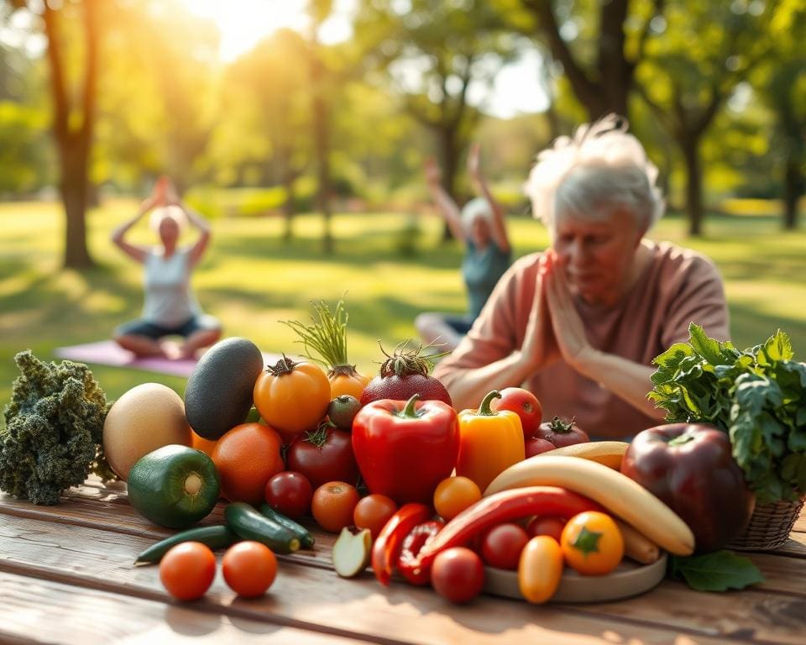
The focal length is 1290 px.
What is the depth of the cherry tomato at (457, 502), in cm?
101.5
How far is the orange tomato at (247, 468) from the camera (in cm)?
111.1
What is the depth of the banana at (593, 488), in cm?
97.9
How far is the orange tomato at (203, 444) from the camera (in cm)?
117.1
